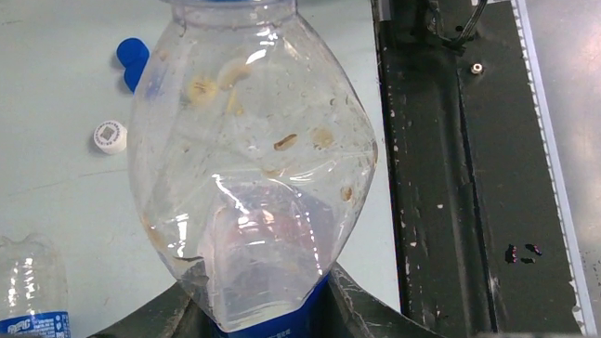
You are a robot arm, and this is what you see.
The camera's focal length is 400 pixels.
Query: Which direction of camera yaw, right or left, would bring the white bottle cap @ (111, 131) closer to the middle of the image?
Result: Left
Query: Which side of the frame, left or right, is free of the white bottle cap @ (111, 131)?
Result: Right
